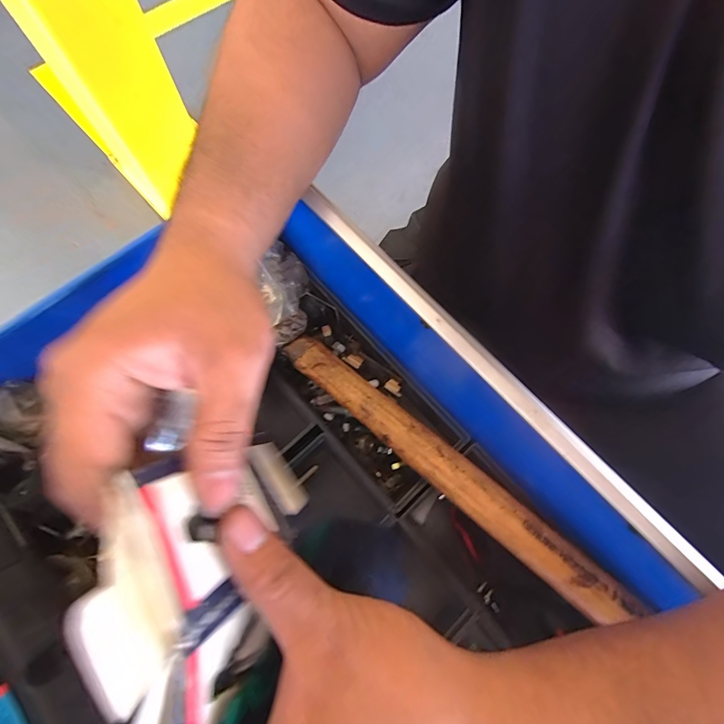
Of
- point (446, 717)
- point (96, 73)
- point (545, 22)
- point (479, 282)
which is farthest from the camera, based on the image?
point (96, 73)

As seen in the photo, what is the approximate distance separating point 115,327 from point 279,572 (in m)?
0.109

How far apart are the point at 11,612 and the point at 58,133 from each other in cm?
146.4

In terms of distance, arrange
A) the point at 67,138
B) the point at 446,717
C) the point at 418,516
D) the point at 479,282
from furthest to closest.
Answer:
the point at 67,138 → the point at 418,516 → the point at 479,282 → the point at 446,717

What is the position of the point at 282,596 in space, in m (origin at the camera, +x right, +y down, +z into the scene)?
(-0.030, 0.087, 0.139)

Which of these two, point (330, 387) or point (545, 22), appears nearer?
point (545, 22)

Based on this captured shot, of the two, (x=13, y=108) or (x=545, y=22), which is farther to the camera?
(x=13, y=108)

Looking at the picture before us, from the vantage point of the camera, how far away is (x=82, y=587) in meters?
0.299

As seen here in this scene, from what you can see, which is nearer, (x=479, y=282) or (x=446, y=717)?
(x=446, y=717)

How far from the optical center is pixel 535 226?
0.774 feet

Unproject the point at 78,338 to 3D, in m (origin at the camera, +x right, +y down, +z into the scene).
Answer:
(-0.100, -0.008, 0.132)

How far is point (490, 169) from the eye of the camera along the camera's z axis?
23.9 centimetres

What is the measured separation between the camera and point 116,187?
0.922 meters

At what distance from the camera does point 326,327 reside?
37.9 cm

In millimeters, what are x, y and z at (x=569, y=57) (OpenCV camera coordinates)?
(93, -136, 166)

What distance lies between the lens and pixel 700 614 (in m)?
0.177

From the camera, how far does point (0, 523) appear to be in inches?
10.51

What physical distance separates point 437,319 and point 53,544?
0.356 meters

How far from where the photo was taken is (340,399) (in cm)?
32.1

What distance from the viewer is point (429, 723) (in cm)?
12.8

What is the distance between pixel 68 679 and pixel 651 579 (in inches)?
15.74

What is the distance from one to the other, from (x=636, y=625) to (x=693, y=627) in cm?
2.1

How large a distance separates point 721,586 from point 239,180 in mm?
332
